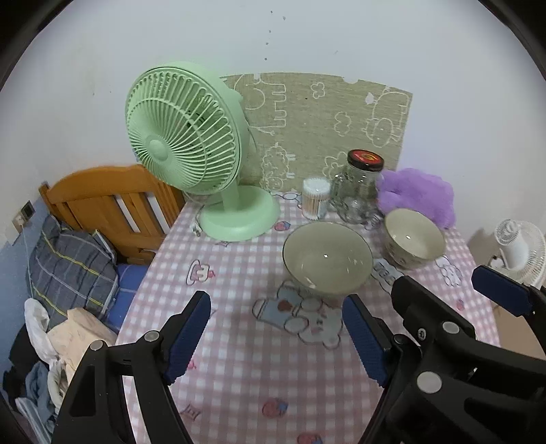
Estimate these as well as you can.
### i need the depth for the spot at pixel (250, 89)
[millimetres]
Roughly 339 millimetres.

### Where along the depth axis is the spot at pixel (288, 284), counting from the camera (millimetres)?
The depth is 326 millimetres.

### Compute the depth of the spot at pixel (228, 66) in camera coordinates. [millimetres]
302 millimetres or so.

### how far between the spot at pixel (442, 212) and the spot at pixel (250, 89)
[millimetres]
I get 486 millimetres.

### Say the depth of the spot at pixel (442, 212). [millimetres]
That's 357 millimetres.

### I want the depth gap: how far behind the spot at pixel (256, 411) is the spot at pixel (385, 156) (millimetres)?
Around 207 millimetres deeper.

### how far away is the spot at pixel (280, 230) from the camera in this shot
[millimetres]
Its depth is about 409 millimetres.

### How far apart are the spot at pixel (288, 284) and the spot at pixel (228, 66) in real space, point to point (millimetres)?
Just about 426 millimetres.

